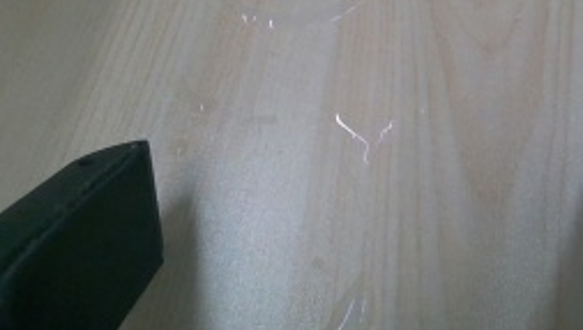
Pixel (432, 56) to pixel (581, 42), how far, in inches?
Approx. 1.4 inches

Pixel (51, 225) to pixel (173, 121), how far, in inches?
Approx. 1.9 inches

Pixel (515, 8) to pixel (526, 125), how far, in inches?
Approx. 1.3 inches

What is the distance between the camera and pixel (229, 174), in inches?
Approx. 4.1 inches

Where along the depth axis is pixel (51, 225), counting from the camera, in inches?
Approx. 2.6 inches

what is distance of pixel (515, 8) to the camera
Answer in inches.
Approx. 4.5 inches

Find the depth of pixel (432, 56). Answer in inches.
Approx. 4.4 inches

How far into the scene is pixel (581, 42), counting from the camera, in inches?
Approx. 4.3 inches

